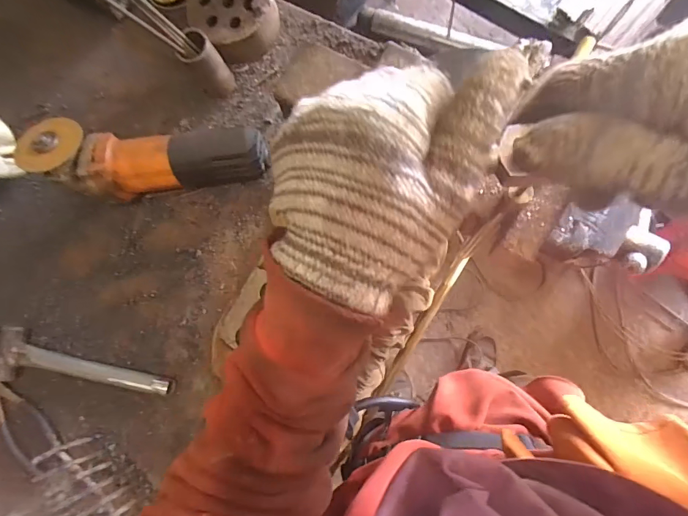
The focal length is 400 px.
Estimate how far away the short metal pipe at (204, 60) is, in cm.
50.7
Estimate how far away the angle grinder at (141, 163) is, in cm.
49.7
